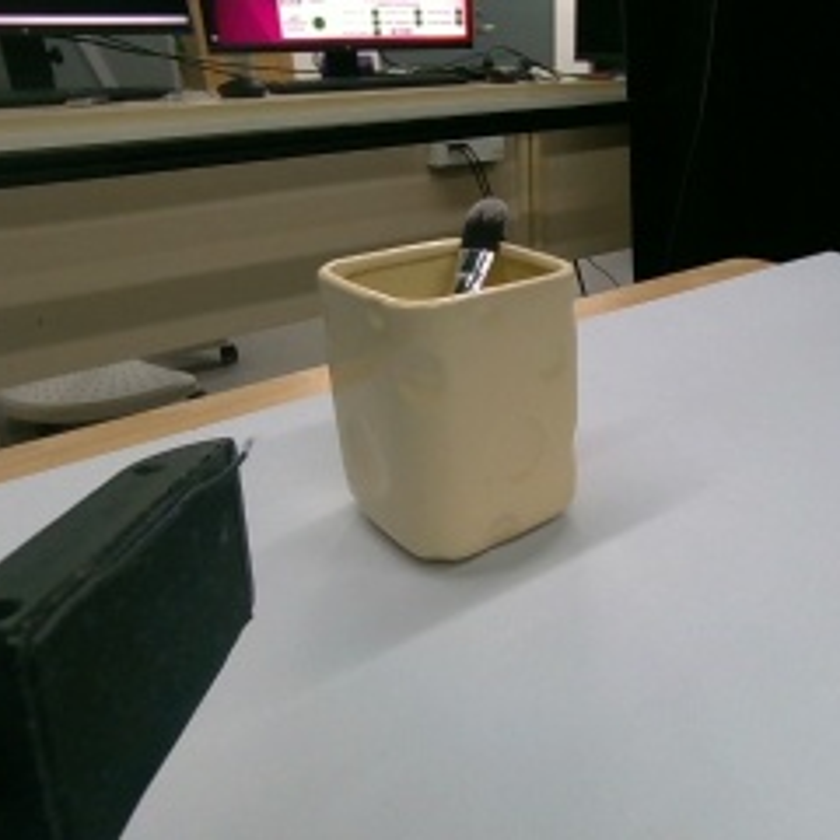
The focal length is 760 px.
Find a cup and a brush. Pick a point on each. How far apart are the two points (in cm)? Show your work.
Cup: at (453, 400), depth ≈ 26.5 cm
Brush: at (477, 246), depth ≈ 32.2 cm
Gap in the image plane ≈ 6.7 cm
Depth gap = 32.2 − 26.5 = 5.7 cm
Total distance = √(gap in the image plane² + depth gap²) = √(6.7² + 5.7²) = 8.8 cm
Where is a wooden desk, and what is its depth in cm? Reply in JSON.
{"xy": [187, 194], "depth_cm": 133.5}
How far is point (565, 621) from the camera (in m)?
0.27
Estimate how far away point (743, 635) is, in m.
0.26
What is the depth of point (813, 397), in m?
0.44
